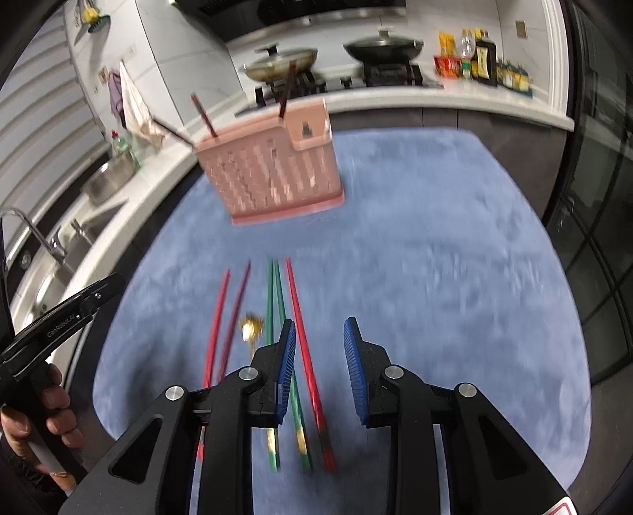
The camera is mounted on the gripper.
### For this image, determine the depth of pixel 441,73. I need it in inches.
From the viewpoint of this photo, pixel 441,73 is 28.8 inches away.

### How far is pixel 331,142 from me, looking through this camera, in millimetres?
Seen from the camera, pixel 331,142 lies at a depth of 282 millimetres.

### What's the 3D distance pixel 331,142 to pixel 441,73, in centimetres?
Measured in 3D, the distance from pixel 331,142 to pixel 441,73 is 99.0 centimetres.

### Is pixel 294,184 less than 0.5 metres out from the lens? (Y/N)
Y

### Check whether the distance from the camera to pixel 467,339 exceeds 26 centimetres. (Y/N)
N

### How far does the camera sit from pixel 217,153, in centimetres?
The estimated depth of pixel 217,153 from the camera is 27.7 centimetres.

